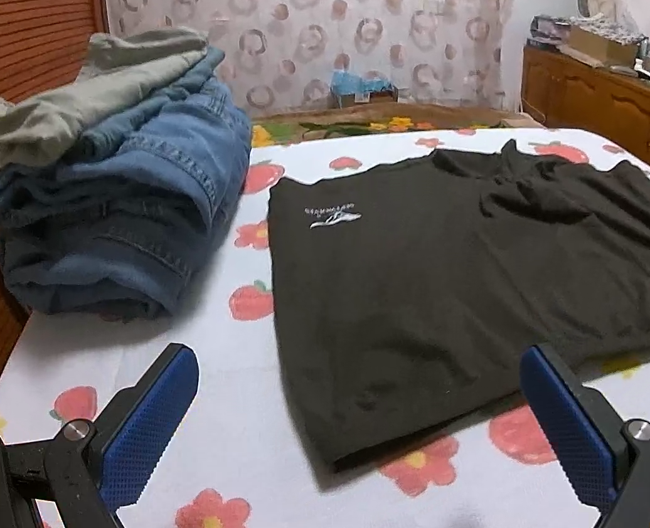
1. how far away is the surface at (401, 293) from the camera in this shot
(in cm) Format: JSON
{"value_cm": 21.8}
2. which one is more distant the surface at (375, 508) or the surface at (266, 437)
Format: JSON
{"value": "surface at (266, 437)"}
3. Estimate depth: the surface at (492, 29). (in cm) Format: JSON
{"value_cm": 173.3}
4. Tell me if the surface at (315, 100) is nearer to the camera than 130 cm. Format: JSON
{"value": false}
